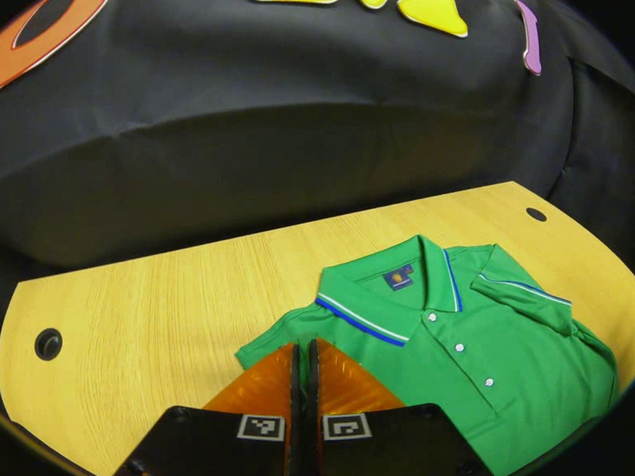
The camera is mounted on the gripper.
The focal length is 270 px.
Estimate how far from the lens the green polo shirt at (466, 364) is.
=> 0.181m
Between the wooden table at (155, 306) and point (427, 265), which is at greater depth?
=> point (427, 265)
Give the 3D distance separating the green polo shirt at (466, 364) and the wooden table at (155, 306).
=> 0.313m
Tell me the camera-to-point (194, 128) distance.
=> 0.226m
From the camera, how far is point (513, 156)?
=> 0.474m
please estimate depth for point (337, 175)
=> 0.337m
